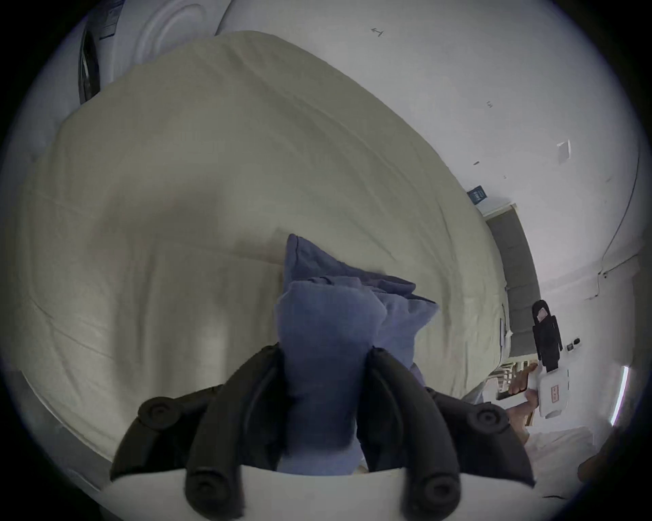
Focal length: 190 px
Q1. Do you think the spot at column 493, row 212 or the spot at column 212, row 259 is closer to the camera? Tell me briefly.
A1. Should be the spot at column 212, row 259.

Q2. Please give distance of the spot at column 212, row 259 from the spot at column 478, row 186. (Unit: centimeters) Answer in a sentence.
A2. That's roughly 161.4 centimeters.

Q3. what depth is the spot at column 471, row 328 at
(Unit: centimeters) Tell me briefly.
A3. 43.3 centimeters.

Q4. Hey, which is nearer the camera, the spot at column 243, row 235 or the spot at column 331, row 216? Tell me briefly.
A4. Looks like the spot at column 243, row 235.

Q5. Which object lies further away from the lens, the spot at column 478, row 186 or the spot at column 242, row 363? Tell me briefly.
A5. Looks like the spot at column 478, row 186.

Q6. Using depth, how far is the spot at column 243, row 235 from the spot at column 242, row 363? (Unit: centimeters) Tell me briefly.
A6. Estimated: 11.2 centimeters.

